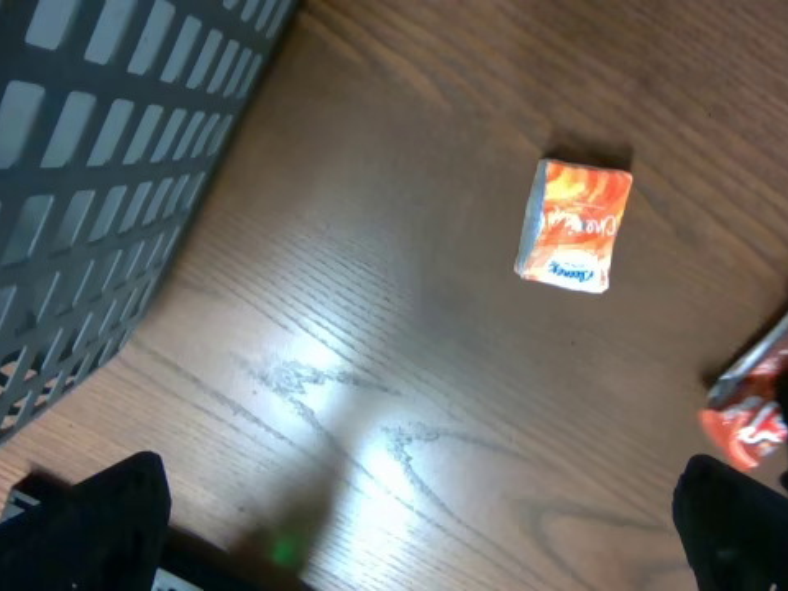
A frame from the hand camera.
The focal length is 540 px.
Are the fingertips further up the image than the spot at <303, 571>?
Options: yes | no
yes
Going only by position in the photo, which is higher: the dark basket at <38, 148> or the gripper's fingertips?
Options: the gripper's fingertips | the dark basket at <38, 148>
the dark basket at <38, 148>
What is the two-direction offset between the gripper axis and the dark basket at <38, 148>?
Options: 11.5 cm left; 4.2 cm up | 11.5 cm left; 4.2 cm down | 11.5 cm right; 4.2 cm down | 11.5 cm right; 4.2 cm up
11.5 cm left; 4.2 cm up
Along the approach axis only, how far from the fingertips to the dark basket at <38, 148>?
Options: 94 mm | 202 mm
94 mm
